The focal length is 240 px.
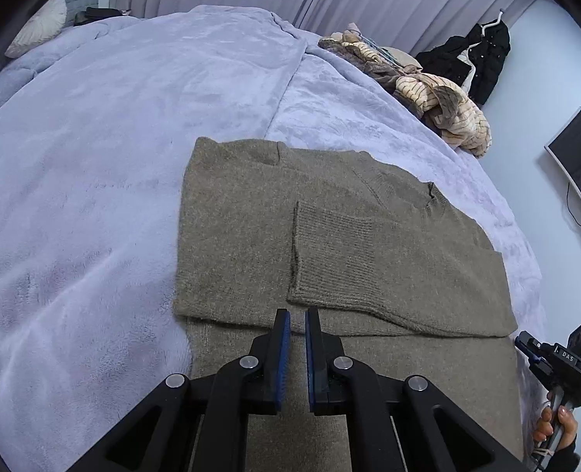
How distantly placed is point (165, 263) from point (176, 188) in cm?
7.5

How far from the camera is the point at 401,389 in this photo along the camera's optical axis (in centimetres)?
5.9

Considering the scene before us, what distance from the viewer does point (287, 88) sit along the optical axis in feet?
1.17

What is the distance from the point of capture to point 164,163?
0.19 m

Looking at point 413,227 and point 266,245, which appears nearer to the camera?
point 266,245

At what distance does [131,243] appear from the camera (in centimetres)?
13.7

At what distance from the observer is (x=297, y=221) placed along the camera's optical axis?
0.605 ft

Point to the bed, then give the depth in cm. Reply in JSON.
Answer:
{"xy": [103, 163], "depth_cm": 15.8}

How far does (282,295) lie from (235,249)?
0.04 meters

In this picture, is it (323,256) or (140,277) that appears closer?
(140,277)

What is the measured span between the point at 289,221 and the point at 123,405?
0.17m

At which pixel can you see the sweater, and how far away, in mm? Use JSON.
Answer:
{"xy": [336, 241], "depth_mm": 187}

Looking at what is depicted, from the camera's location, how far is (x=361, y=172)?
252 mm

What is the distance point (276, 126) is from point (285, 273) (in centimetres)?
19.2

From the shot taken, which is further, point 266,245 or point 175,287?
point 266,245

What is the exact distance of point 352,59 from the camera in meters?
0.63

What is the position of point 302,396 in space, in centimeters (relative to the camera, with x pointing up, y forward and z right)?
(-9.7, 12.2, 0.7)

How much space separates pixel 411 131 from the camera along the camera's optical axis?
1.360ft

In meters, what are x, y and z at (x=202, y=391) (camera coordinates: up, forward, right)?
(-0.048, 0.060, -0.029)

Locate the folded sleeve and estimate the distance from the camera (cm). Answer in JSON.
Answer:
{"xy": [375, 260], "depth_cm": 19.4}
